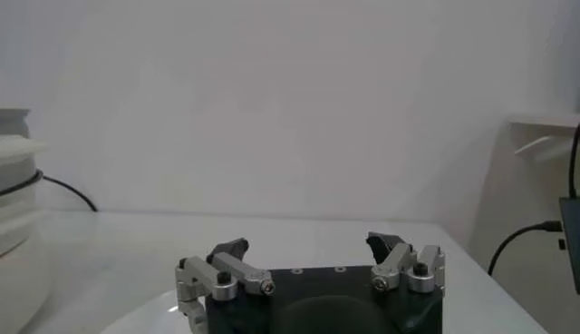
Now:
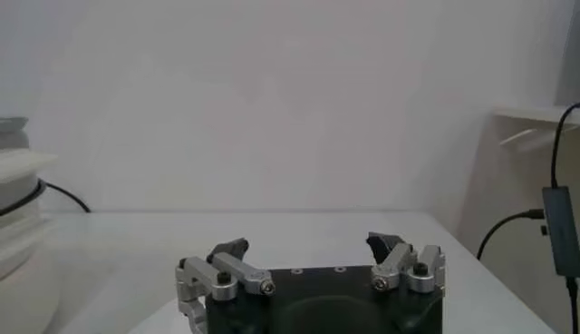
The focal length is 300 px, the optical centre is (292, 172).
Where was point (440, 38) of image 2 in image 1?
[451, 43]
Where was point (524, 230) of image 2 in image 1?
[539, 243]
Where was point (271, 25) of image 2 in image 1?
[279, 29]
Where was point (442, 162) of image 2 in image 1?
[452, 171]
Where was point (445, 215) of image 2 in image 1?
[455, 227]
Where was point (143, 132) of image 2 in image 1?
[150, 132]
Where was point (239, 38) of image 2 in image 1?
[247, 41]
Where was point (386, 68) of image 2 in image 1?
[394, 73]
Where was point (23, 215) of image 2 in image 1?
[15, 200]
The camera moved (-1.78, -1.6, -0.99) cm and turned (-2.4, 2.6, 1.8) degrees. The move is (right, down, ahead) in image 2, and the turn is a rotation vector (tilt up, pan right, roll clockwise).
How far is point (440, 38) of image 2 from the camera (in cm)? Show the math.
In image 1: (451, 43)
Lens distortion: small
Corrected for the turn = (451, 43) rotated by (2.4, -2.6, -1.8) degrees = (433, 26)
Shift in y = 26 - 38 = -12 px
Pixels from centre = 26 - 172 = -146 px
Depth = (focal length * move down - pixels from centre * move ahead) / shift = (300 * (-1.6) - (-146) * (-0.99)) / (-12) = (-480 - 144.54) / (-12) = -624.54 / (-12) = 52.0 cm
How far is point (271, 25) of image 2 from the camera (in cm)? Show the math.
In image 1: (279, 29)
Lens distortion: small
Corrected for the turn = (279, 29) rotated by (2.4, -2.6, -1.8) degrees = (260, 13)
Shift in y = 13 - 25 = -12 px
Pixels from centre = 13 - 172 = -159 px
Depth = (focal length * move down - pixels from centre * move ahead) / shift = (300 * (-1.6) - (-159) * (-0.99)) / (-12) = (-480 - 157.41) / (-12) = -637.41 / (-12) = 53.1 cm
